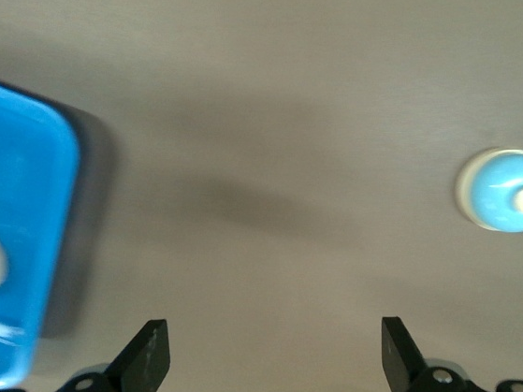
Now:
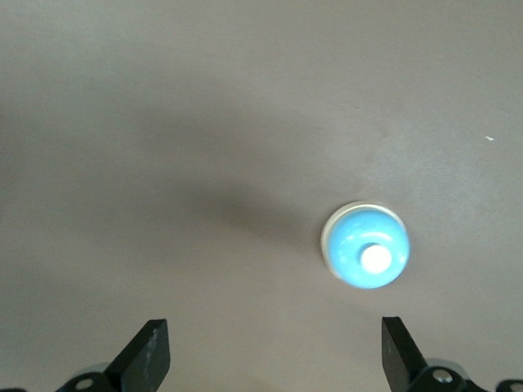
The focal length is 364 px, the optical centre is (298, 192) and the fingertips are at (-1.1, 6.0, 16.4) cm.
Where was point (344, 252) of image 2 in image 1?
[492, 199]
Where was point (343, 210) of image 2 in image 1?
[478, 160]
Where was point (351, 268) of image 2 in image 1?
[503, 214]
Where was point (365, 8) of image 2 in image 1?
out of view
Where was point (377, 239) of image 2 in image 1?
out of view
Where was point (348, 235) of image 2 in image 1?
[492, 182]
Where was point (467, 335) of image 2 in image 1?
out of view
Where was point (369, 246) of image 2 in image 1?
[521, 189]
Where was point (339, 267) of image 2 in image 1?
[488, 215]
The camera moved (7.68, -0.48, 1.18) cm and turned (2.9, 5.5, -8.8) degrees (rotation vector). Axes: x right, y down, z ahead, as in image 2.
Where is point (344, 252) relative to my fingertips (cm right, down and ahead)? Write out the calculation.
Match in image 1: (492, 199)
Lens distortion: small
With the camera's turn undone = (492, 199) rotated by (-2.9, -5.5, 8.8) degrees = (445, 243)
Shift in x = 445 - 344 = 101 px
Pixels from centre = 445 - 298 = 147 px
Depth = (focal length * move right - pixels from centre * move ahead) / shift = (364 * 7.68 - 147 * 1.18) / 101 = (2795.52 - 173.46) / 101 = 2622.06 / 101 = 26.0 cm
Right of the camera = (x - centre x) * depth / focal length = (344 - 298) * 26.0 / 364 = 3.3 cm
Down from the camera = (y - centre y) * depth / focal length = (252 - 192) * 26.0 / 364 = 4.3 cm
From the fingertips = (right, down, depth) - fingertips = (3.3, 4.3, 26.0) - (-1.1, 6.0, 16.4) = (4.4, -1.7, 9.6) cm
If I closed now, would that point be between the fingertips? no
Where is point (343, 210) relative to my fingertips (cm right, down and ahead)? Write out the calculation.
Match in image 1: (478, 160)
Lens distortion: small
With the camera's turn undone = (478, 160) rotated by (-2.9, -5.5, 8.8) degrees = (438, 203)
Shift in x = 438 - 343 = 95 px
Pixels from centre = 438 - 298 = 140 px
Depth = (focal length * move right - pixels from centre * move ahead) / shift = (364 * 7.68 - 140 * 1.18) / 95 = (2795.52 - 165.2) / 95 = 2630.32 / 95 = 27.7 cm
Right of the camera = (x - centre x) * depth / focal length = (343 - 298) * 27.7 / 364 = 3.4 cm
Down from the camera = (y - centre y) * depth / focal length = (210 - 192) * 27.7 / 364 = 1.4 cm
From the fingertips = (right, down, depth) - fingertips = (3.4, 1.4, 27.7) - (-1.1, 6.0, 16.4) = (4.5, -4.6, 11.3) cm
If I closed now, would that point be between the fingertips? no
